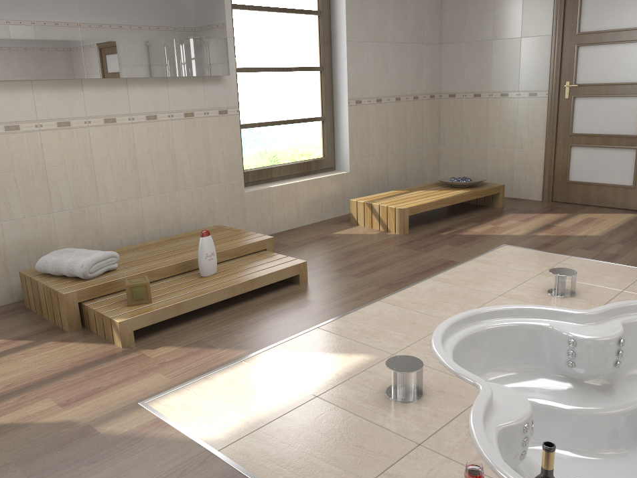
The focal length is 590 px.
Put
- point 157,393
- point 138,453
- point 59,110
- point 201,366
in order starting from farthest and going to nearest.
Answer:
point 59,110 > point 201,366 > point 157,393 > point 138,453

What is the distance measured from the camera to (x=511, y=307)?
3.19 m

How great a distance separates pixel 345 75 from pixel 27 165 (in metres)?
2.92

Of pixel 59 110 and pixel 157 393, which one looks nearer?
pixel 157 393

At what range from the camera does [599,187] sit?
5531mm

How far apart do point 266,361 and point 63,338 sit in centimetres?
113

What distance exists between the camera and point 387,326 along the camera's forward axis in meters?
3.05

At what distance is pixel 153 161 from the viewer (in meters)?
4.15

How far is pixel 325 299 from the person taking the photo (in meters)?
3.46

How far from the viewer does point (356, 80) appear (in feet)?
18.0

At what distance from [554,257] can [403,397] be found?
2.23 metres

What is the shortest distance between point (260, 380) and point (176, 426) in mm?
442

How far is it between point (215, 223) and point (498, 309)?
7.63 feet

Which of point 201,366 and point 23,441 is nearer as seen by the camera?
point 23,441

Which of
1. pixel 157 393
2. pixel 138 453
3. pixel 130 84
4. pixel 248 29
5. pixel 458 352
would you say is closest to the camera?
pixel 138 453

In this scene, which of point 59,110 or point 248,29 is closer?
point 59,110

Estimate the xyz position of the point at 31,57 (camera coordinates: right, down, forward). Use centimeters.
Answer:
(-164, -104, 341)

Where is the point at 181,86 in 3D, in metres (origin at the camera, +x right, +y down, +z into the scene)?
(-0.97, -1.08, 4.22)

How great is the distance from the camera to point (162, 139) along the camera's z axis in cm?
417

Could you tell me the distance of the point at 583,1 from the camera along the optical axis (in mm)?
5318

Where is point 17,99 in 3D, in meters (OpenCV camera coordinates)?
(-1.75, -0.81, 3.47)

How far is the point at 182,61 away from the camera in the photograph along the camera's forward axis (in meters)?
4.10

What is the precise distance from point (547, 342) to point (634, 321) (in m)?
0.48
